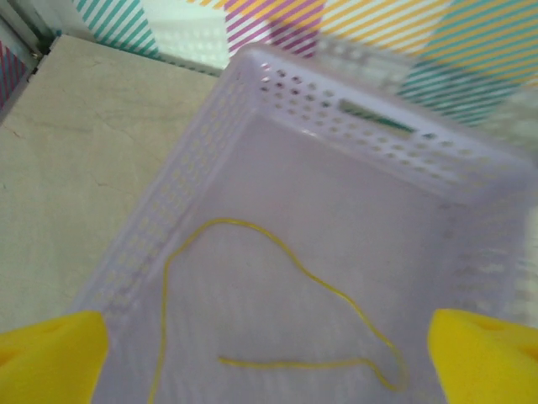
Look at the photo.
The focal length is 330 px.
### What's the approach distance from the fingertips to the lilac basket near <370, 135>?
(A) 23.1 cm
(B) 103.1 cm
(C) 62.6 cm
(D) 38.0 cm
(A) 23.1 cm

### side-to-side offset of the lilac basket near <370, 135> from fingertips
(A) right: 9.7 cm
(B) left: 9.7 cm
(A) right: 9.7 cm

